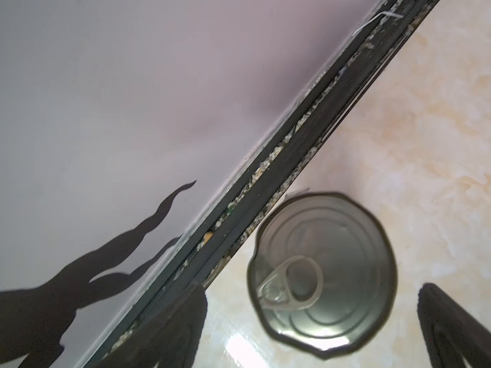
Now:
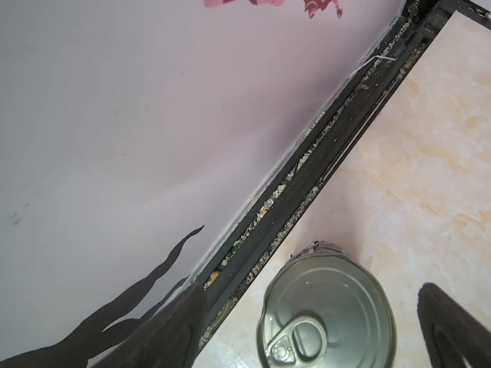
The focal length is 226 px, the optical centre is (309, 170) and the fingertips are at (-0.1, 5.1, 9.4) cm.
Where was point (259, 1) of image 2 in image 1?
out of view
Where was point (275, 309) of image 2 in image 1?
[267, 250]
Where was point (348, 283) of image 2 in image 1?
[347, 225]
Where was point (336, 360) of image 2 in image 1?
[332, 302]
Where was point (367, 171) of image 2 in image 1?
[369, 130]
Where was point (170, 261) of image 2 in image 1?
[160, 215]
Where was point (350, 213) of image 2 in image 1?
[350, 172]
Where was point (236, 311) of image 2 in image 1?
[229, 268]
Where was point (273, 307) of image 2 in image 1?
[265, 248]
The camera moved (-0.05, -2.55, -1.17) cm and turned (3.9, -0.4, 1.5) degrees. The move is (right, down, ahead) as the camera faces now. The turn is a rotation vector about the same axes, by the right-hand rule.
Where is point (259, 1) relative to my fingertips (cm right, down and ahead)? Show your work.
Match in image 1: out of view, so can't triangulate
Depth ≈ 12.1 cm
Right of the camera ≈ -2.7 cm
Down from the camera ≈ -8.5 cm
Offset = (right, down, depth) - fingertips = (-2.7, -8.5, 12.1) - (-0.1, 5.1, 9.4) = (-2.6, -13.6, 2.7) cm
Would closing now pinch that exact spot? no
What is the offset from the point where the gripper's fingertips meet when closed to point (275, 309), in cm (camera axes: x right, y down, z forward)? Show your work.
Match in image 1: (267, 250)
Lens distortion: small, but non-square pixels can throw off triangulation
Depth ≈ 12.3 cm
Right of the camera ≈ -1.9 cm
Down from the camera ≈ 7.1 cm
Offset = (right, down, depth) - fingertips = (-1.9, 7.1, 12.3) - (-0.1, 5.1, 9.4) = (-1.8, 2.0, 2.9) cm
Would closing now pinch that exact spot? no
